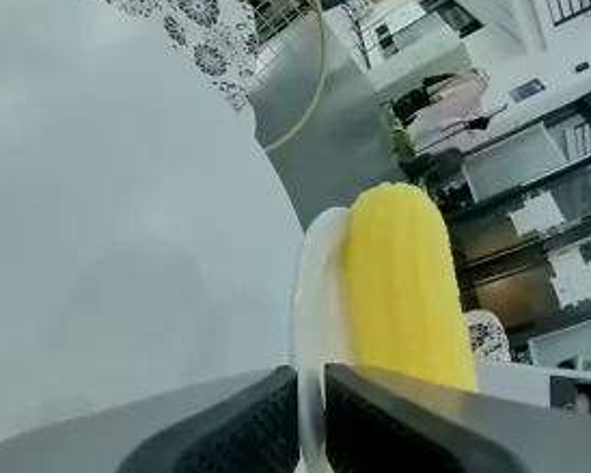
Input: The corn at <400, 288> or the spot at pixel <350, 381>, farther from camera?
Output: The corn at <400, 288>.
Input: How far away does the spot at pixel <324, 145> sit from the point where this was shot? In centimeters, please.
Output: Approx. 220cm.
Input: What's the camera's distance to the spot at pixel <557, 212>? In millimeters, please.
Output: Approx. 2894mm.
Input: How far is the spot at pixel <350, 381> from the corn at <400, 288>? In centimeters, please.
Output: Approx. 5cm.
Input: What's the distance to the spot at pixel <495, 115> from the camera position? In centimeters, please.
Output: Approx. 346cm.
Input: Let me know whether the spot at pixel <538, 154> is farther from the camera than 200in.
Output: No.
